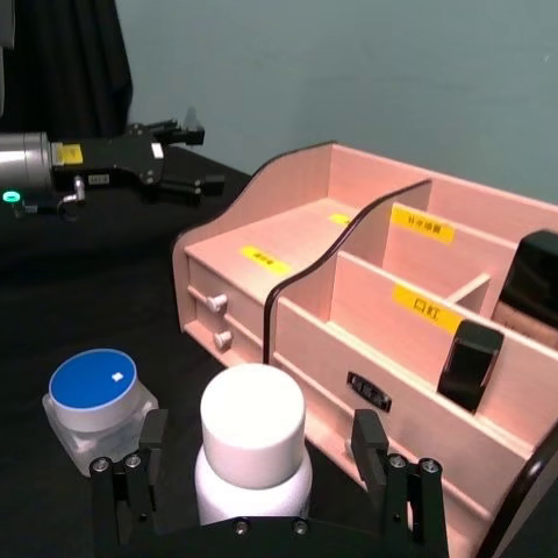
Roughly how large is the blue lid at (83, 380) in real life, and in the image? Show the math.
Real size ~ 5.3 cm
Edges: (50, 392), (134, 364)
Size in pixels = sqrt((134 - 50)**2 + (392 - 364)**2) = 89 px
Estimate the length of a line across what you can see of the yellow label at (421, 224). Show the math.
Real size ~ 4.8 cm
Edges: (391, 213), (452, 236)
Size in pixels = sqrt((452 - 391)**2 + (236 - 213)**2) = 65 px
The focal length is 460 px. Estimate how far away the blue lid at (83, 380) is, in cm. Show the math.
Distance = focal length * real size / size in pixels = 460 * 5.3 / 89 = 27.4 cm
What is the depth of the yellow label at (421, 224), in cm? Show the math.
Distance = focal length * real size / size in pixels = 460 * 4.8 / 65 = 34.0 cm
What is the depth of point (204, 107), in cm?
81.5
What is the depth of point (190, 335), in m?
0.41
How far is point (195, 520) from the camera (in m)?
0.27
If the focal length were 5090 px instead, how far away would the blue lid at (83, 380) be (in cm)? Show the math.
Distance = focal length * real size / size in pixels = 5090 * 5.3 / 89 = 303.1 cm
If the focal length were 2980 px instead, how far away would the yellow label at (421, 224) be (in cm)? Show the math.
Distance = focal length * real size / size in pixels = 2980 * 4.8 / 65 = 220.1 cm
